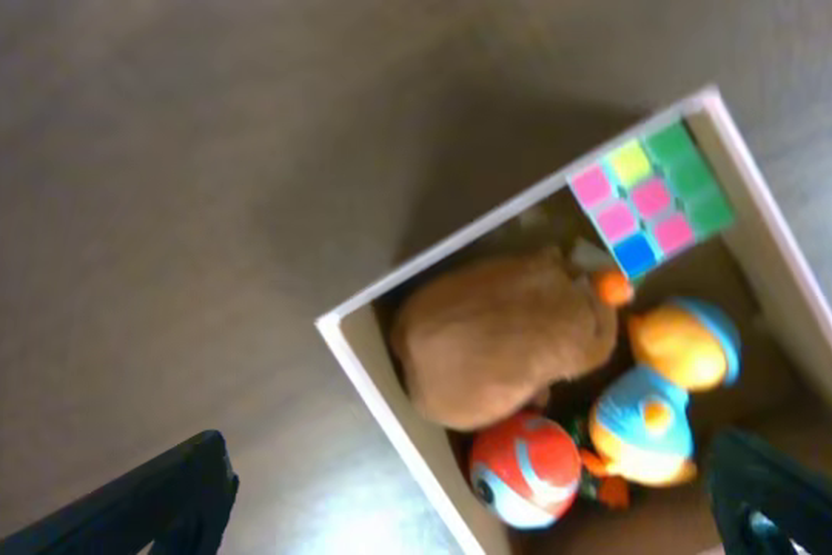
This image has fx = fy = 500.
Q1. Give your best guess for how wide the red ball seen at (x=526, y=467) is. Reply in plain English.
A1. The red ball seen at (x=526, y=467) is approximately 5.5 cm in width.

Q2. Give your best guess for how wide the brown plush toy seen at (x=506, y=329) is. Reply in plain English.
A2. The brown plush toy seen at (x=506, y=329) is approximately 10.2 cm in width.

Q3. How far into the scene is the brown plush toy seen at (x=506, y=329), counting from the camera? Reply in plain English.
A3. From the viewpoint of this photo, the brown plush toy seen at (x=506, y=329) is 23.4 cm away.

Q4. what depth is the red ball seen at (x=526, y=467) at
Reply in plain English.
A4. From the viewpoint of this photo, the red ball seen at (x=526, y=467) is 24.5 cm away.

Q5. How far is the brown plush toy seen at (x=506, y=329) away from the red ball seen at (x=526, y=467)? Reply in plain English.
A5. The direct distance between the brown plush toy seen at (x=506, y=329) and the red ball seen at (x=526, y=467) works out to 7.1 cm.

